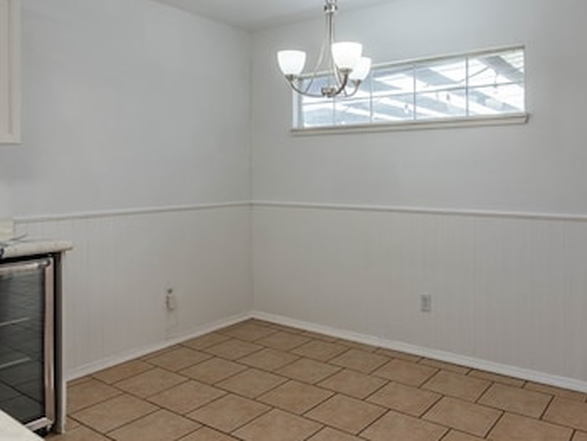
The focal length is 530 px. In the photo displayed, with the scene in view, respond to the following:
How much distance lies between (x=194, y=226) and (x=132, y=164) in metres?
0.73

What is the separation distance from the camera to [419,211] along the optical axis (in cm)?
369

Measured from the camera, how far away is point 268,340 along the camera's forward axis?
13.6 ft

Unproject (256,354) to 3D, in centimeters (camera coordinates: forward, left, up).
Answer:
(386, 24, -92)

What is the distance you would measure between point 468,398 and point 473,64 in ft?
6.87

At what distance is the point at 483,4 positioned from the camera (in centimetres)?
328

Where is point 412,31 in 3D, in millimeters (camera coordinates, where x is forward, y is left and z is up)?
(3629, -857, 1353)

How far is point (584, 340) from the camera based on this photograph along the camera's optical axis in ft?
10.1

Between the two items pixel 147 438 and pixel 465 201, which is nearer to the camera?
pixel 147 438

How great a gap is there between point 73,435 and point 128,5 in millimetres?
2657

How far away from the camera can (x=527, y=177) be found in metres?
3.21

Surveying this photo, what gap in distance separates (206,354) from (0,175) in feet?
5.76

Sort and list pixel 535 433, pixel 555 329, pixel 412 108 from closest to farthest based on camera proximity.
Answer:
pixel 535 433, pixel 555 329, pixel 412 108

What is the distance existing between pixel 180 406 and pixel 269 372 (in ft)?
2.11

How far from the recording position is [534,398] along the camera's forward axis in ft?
9.95

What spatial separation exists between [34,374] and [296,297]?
217cm

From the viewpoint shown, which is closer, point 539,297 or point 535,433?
point 535,433

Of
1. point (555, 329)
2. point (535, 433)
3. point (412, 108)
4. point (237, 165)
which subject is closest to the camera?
point (535, 433)

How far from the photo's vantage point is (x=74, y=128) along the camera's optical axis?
3.44 meters

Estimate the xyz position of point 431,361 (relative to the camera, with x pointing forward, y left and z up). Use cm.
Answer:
(367, -95, -95)

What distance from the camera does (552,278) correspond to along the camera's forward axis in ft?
10.4

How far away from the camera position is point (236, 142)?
4.55 m

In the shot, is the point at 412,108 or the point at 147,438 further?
the point at 412,108
